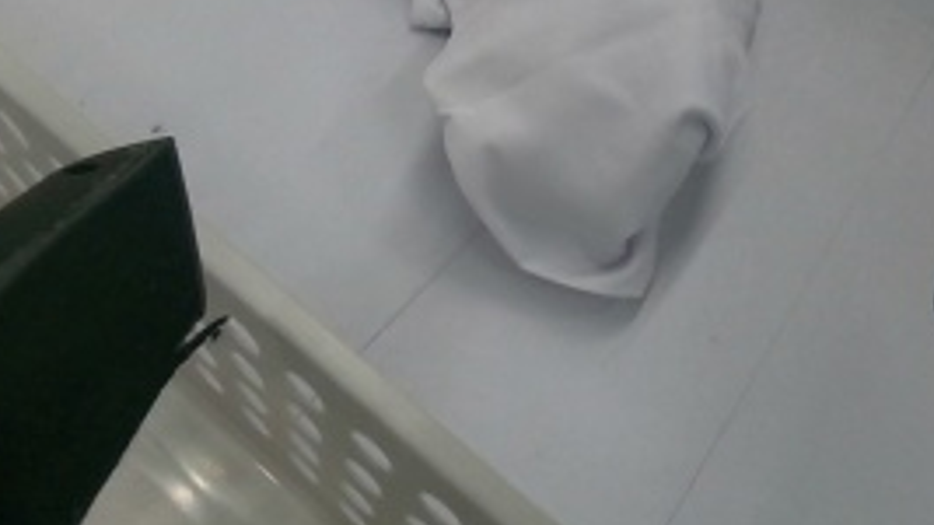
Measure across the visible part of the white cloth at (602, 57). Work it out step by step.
Real span ≈ 8.5 cm
Opposite edges: (439, 57), (743, 57)
Span in the image = 743 - 439 = 304 px
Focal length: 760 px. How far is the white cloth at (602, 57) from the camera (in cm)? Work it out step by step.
Distance = focal length * real span / span in the image = 760 * 8.5 / 304 = 21.2 cm
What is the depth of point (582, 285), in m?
0.211
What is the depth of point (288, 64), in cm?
25.1
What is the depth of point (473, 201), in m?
0.206
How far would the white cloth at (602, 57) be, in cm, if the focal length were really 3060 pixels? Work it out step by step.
Distance = focal length * real span / span in the image = 3060 * 8.5 / 304 = 85.6 cm
